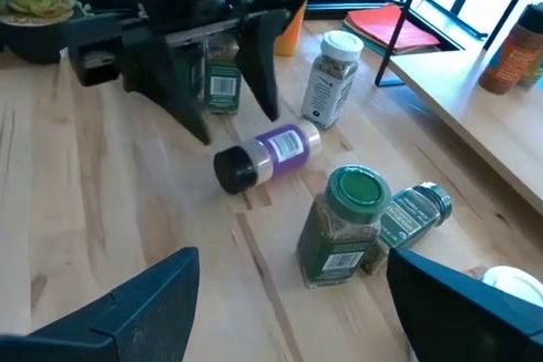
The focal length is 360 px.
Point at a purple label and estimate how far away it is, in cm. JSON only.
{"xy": [285, 142], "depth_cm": 34.2}
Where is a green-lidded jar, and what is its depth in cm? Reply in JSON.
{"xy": [341, 226], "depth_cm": 25.1}
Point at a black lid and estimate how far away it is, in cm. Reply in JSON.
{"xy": [236, 172], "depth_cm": 31.7}
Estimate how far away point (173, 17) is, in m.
0.254
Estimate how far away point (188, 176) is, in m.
0.377
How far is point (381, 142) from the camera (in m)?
0.461
